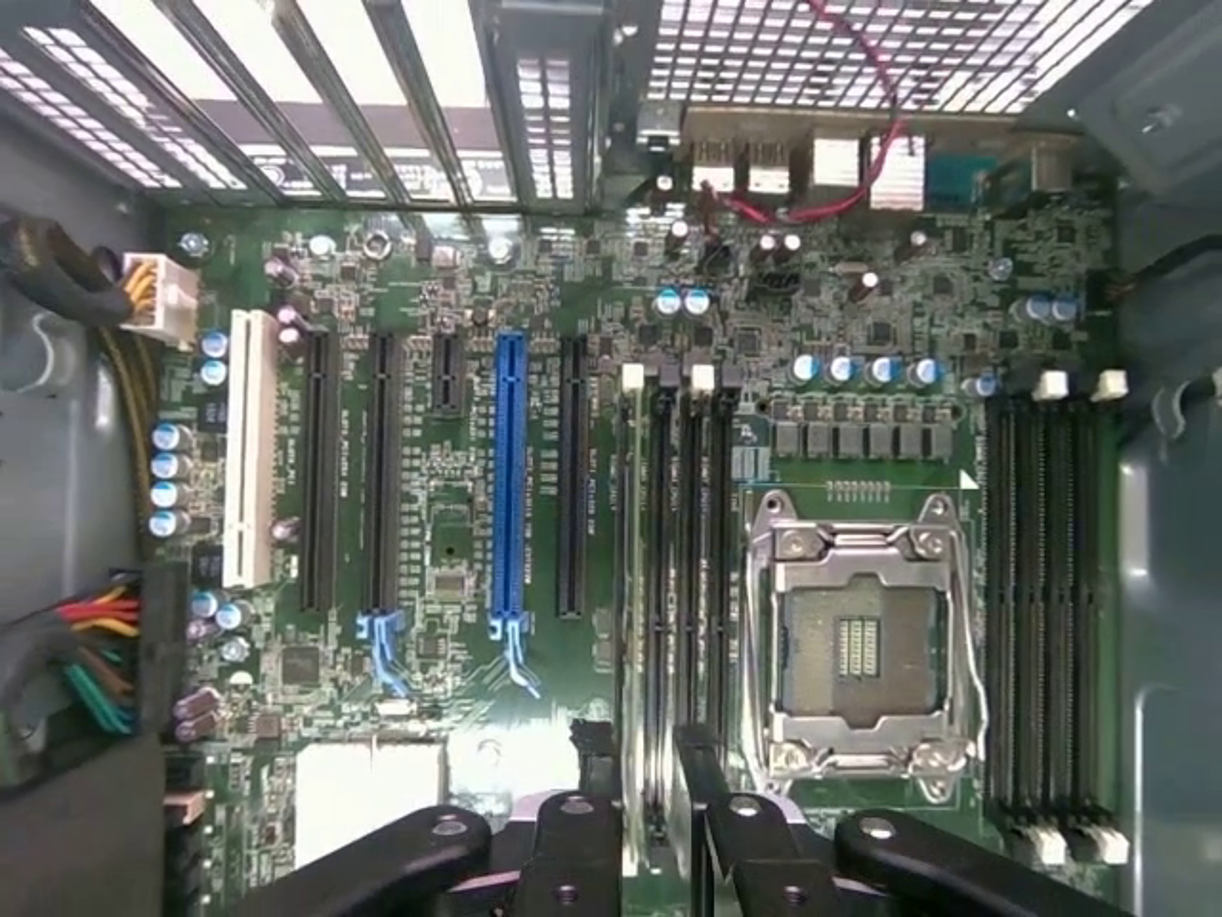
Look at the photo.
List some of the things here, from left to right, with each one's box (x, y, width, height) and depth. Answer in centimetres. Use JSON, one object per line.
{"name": "multicolored wire bundle", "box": [57, 583, 82, 153], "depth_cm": 21.3}
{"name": "red cable", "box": [59, 600, 78, 23], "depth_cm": 22.0}
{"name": "white power connector", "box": [122, 252, 77, 100], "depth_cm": 23.5}
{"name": "green computer motherboard", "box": [162, 197, 949, 716], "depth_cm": 23.9}
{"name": "white PCI slot", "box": [221, 309, 58, 279], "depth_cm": 23.7}
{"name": "black RAM slot", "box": [300, 331, 42, 280], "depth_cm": 24.4}
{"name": "black PCIe slot", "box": [365, 332, 40, 277], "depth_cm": 24.3}
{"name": "black RAM slot", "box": [432, 332, 34, 84], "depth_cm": 24.5}
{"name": "blue PCIe slot", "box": [489, 331, 48, 362], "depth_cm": 24.3}
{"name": "black PCIe slot", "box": [556, 334, 34, 285], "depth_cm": 25.2}
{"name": "black PCIe slot", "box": [643, 384, 31, 453], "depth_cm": 24.7}
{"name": "black PCIe slot", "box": [674, 392, 32, 334], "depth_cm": 24.7}
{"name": "black PCIe slot", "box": [705, 373, 34, 378], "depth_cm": 25.4}
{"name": "red cable", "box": [718, 0, 185, 224], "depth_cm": 22.5}
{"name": "black RAM slot", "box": [985, 397, 33, 430], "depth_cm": 25.8}
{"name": "black RAM slot", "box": [1014, 403, 34, 411], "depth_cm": 25.7}
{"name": "black RAM slot", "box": [1043, 405, 38, 409], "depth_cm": 25.8}
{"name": "black PCIe slot", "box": [1071, 405, 31, 411], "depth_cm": 25.4}

